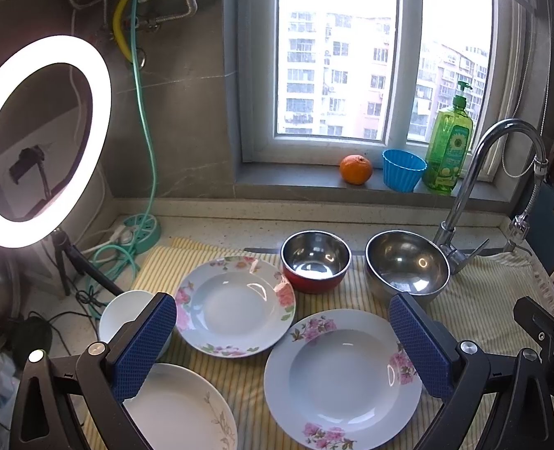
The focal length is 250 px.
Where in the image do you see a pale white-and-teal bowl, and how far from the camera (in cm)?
[123,313], 29.9 cm

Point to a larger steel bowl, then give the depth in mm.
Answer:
(408, 268), 384 mm

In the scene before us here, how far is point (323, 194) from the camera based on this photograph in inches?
21.81

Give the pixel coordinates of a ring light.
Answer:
(35,140)

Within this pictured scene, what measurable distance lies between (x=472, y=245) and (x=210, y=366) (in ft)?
2.092

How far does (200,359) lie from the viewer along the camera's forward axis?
0.993 feet

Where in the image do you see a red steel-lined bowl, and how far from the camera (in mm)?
(315, 261), 422 mm

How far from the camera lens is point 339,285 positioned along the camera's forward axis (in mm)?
401

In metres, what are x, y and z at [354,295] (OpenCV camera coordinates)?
(0.123, 0.113, 0.383)

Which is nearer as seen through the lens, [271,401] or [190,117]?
[271,401]

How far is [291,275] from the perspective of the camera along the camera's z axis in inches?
14.42

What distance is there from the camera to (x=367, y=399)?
25.0 cm

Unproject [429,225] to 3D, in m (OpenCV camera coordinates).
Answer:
(0.392, 0.002, 0.569)

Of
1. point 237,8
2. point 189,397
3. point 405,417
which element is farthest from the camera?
point 237,8

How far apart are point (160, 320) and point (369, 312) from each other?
335 mm

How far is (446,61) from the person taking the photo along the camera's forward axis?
45.1 centimetres

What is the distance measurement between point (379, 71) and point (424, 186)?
310mm

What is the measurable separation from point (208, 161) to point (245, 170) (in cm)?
10.8

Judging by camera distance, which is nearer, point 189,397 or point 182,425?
point 182,425

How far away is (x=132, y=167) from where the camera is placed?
0.533 m

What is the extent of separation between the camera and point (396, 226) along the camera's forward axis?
56.7cm
